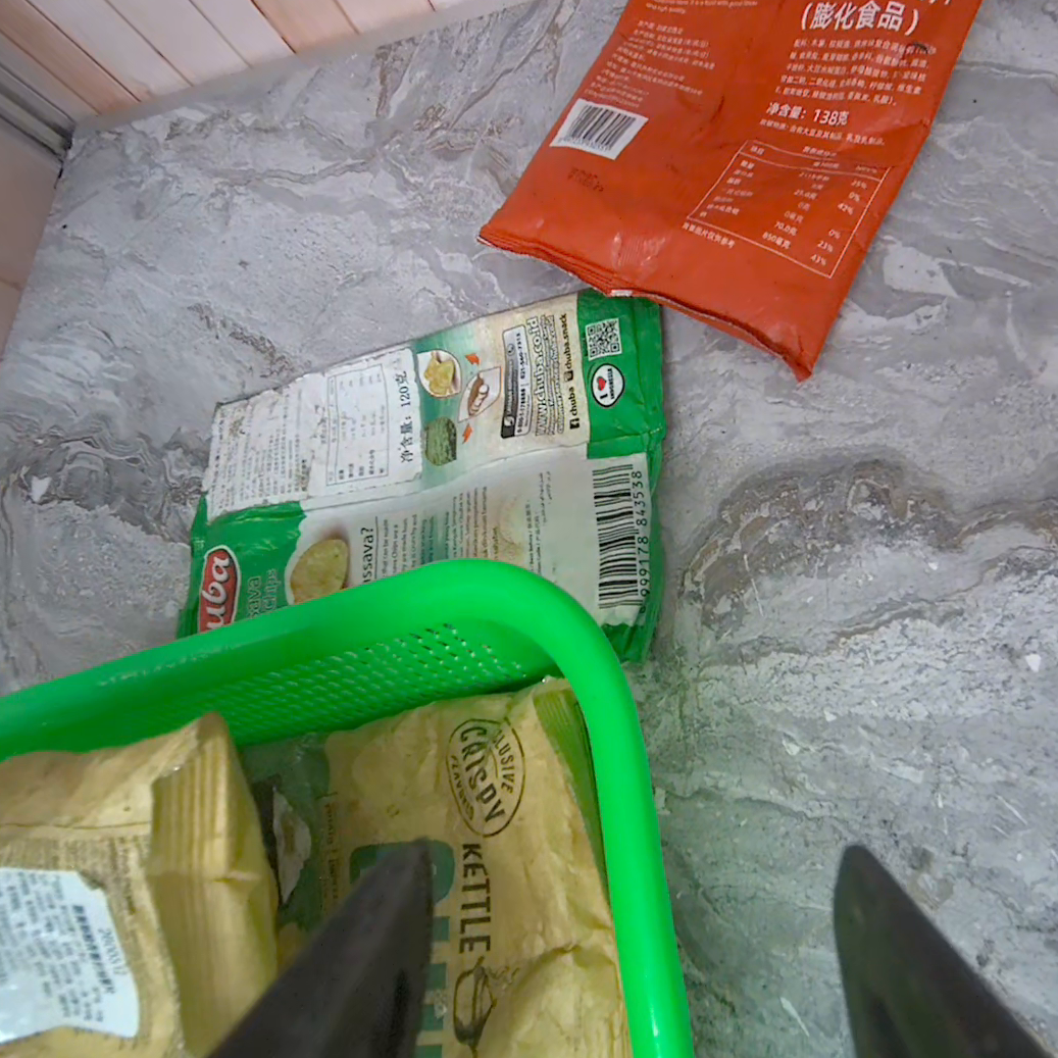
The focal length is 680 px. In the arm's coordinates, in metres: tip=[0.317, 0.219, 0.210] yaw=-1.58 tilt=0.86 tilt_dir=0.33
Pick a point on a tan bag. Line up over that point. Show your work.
Tan bag: pixel (499, 894)
Going straight down, the gripper lands at: (814, 792)
Offset right in the image ≈ -0.114 m
Offset up in the image ≈ -0.035 m
Image right, in the arm's axes = (cos(yaw), sin(yaw)) = (cos(-1.58), sin(-1.58)) = (-0.009, -1.000)
Image up, in the arm's axes = (-sin(yaw), cos(yaw)) = (1.000, -0.009)
Move = offset right × image right + offset up × image up = -0.114 × (-0.009, -1.000) + (-0.035) × (1.000, -0.009) = (-0.034, 0.114) m
New position = tip + move = (0.317, 0.219) + (-0.034, 0.114) = (0.283, 0.333) m
Distance to move = √((-0.034)² + 0.114²) = 0.119 m
Lined up to begin with (within 0.02 m)? 0.119 ≥ 0.02, so no
